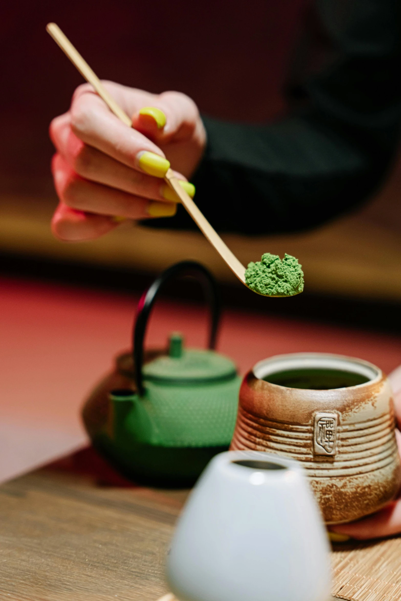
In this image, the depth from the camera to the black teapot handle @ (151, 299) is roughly 809 mm.
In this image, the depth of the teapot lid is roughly 844 mm.
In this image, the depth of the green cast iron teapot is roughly 807 mm.
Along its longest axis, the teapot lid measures 78 mm.
